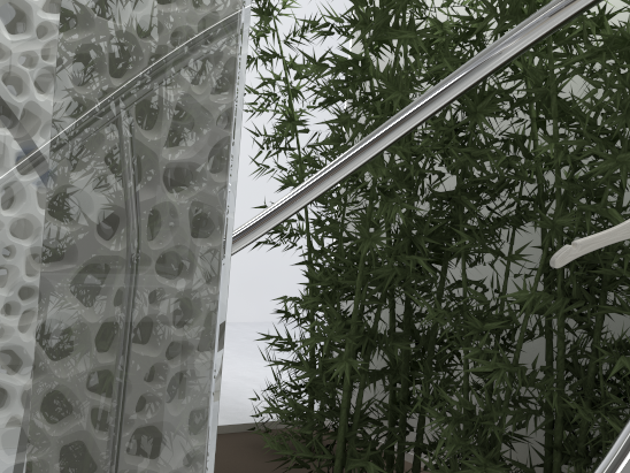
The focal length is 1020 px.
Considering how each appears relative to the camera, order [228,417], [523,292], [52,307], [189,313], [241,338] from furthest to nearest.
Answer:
[241,338], [228,417], [523,292], [189,313], [52,307]

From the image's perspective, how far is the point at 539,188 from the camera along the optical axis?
169 inches

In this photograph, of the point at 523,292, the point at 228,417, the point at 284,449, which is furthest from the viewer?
the point at 228,417

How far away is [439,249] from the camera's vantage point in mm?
4603

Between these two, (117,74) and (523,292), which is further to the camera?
(523,292)

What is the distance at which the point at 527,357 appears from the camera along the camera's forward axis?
16.3 feet

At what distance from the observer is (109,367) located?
5.12 feet

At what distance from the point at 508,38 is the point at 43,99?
120cm

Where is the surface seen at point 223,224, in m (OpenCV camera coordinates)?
(-0.15, -0.02, 1.66)

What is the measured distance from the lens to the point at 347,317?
4.43m

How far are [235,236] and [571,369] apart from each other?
192 cm

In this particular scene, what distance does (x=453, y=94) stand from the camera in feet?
8.07

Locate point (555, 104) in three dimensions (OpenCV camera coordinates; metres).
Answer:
(0.91, -0.50, 3.90)

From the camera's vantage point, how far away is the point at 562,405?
3.97 meters

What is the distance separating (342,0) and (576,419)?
284 inches

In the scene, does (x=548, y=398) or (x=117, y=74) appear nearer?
(x=117, y=74)

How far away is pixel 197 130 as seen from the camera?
161 cm

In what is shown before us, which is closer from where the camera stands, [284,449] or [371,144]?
[371,144]

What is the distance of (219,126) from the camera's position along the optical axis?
1.63 meters

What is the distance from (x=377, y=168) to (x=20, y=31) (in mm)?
2846

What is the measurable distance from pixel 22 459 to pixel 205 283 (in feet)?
1.27

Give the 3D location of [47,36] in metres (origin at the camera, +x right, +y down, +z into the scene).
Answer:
(-0.39, -0.29, 1.45)

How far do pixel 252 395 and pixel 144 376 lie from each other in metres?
5.19
